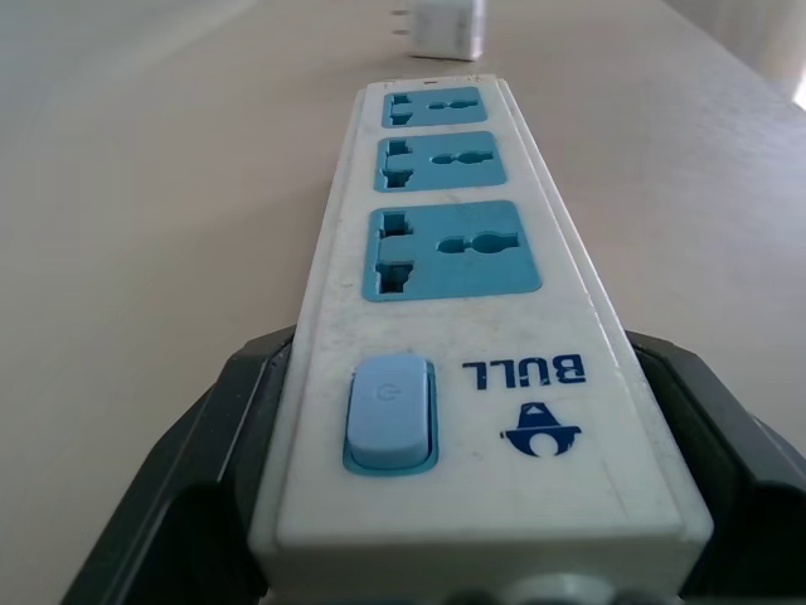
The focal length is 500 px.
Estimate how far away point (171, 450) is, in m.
0.063
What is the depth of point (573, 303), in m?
0.085
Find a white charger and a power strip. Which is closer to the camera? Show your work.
White charger: pixel (447, 25), depth ≈ 29.2 cm
Power strip: pixel (447, 241), depth ≈ 10.4 cm
Comparison: 10.4 < 29.2
Closer: power strip
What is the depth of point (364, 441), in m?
0.065
